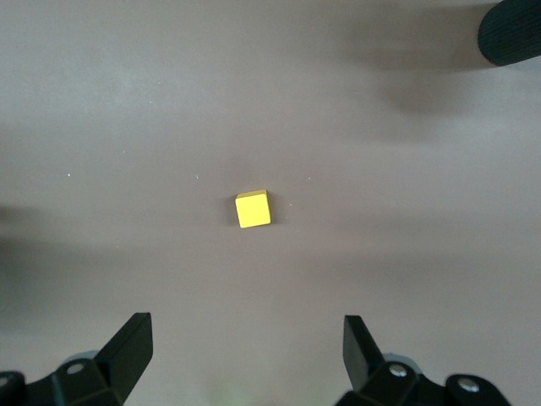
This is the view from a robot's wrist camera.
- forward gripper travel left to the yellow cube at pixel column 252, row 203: 36.5 cm
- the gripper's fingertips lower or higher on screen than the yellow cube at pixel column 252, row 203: lower
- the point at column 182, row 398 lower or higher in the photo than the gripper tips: lower
